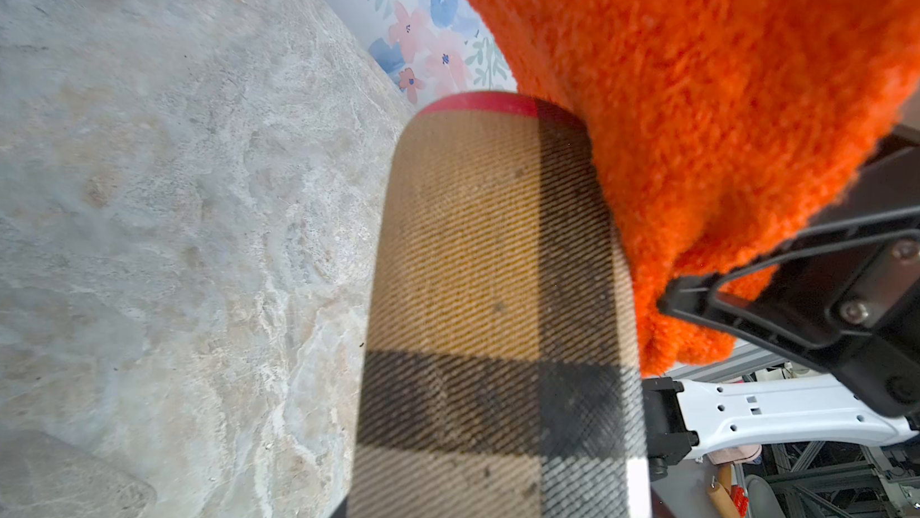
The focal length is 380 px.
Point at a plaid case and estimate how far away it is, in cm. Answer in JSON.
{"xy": [500, 504], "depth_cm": 6.1}
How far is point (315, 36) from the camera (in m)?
0.47
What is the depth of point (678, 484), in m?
0.61
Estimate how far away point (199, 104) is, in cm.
32.7
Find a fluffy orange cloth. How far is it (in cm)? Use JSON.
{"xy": [739, 55], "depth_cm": 6.1}
